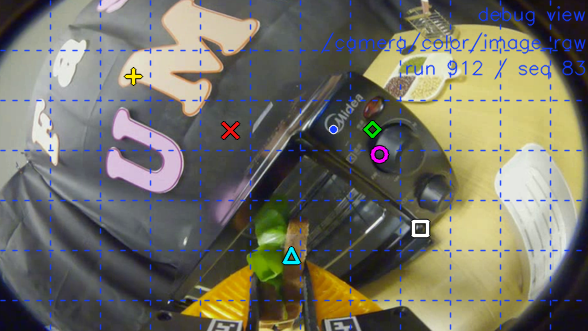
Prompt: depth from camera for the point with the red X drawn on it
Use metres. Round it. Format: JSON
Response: {"estimate_m": 0.57}

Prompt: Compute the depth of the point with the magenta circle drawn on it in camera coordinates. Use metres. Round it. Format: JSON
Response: {"estimate_m": 0.12}

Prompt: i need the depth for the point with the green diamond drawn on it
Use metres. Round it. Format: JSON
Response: {"estimate_m": 0.12}

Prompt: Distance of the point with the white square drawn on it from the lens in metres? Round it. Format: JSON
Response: {"estimate_m": 0.17}

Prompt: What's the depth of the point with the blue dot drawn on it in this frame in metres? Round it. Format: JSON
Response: {"estimate_m": 0.11}

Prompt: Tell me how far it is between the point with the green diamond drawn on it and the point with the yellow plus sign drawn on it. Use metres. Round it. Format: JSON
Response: {"estimate_m": 0.66}

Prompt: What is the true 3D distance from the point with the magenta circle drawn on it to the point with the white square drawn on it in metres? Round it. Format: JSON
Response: {"estimate_m": 0.12}

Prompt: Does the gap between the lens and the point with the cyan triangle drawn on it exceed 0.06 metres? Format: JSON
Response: {"estimate": true}

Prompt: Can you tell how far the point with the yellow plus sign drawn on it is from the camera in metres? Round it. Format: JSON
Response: {"estimate_m": 0.43}

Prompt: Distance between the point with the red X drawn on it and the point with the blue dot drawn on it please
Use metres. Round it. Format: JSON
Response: {"estimate_m": 0.51}

